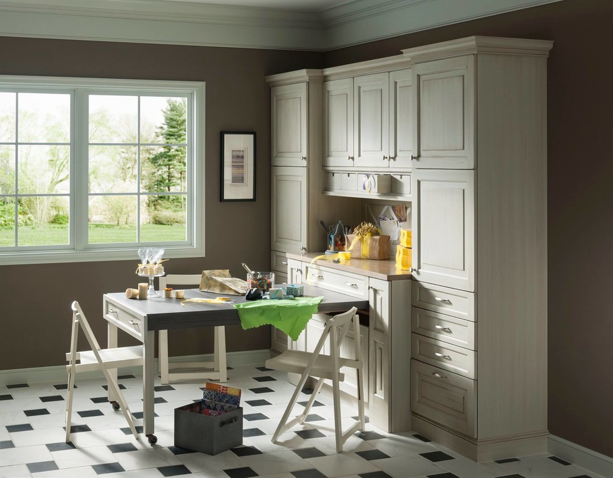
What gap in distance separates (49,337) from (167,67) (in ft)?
7.33

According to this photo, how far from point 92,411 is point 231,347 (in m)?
1.62

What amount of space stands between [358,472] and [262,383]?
73.0 inches

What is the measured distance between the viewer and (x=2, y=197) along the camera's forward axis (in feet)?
18.7

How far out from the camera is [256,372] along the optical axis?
239 inches

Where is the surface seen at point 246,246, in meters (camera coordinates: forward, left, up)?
(6.33, 0.49, -0.06)

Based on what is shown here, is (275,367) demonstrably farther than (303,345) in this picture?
No

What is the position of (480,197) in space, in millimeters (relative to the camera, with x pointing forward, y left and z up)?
(4043, -909, 215)

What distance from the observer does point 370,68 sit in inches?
201

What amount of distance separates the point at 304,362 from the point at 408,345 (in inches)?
24.7

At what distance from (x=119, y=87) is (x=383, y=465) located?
137 inches

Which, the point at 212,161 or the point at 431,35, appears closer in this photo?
the point at 431,35

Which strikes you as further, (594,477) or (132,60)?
(132,60)

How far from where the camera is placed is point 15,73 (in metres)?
5.52

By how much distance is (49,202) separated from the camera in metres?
5.80

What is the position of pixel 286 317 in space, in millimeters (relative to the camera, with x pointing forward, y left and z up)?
(4449, 112, -455)

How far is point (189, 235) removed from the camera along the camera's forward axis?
20.4 feet

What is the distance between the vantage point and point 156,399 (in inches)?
205

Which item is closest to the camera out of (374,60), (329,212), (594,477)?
(594,477)

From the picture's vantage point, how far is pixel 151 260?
15.7 ft

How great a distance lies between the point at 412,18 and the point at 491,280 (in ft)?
6.92

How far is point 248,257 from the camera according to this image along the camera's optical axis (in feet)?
20.8

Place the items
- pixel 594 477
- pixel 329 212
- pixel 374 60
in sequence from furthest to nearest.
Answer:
pixel 329 212, pixel 374 60, pixel 594 477
